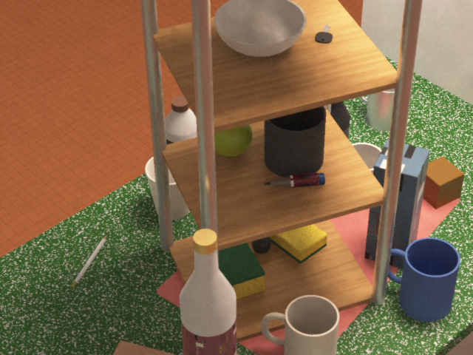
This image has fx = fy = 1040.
Q1. How far is the mug @ (424,288) from me, looking through this camera, in cm? Use a full sentence.
A1. The range from the camera to the mug @ (424,288) is 156 centimeters.

Q2. What's the range from the camera to the spot at pixel (285,6), in cm? Use a full sentence.
A2. The range from the camera to the spot at pixel (285,6) is 143 centimeters.

Q3. Quick one: depth of the pencil @ (88,262), in cm? Use a full sentence.
A3. The scene depth at the pencil @ (88,262) is 170 centimeters.

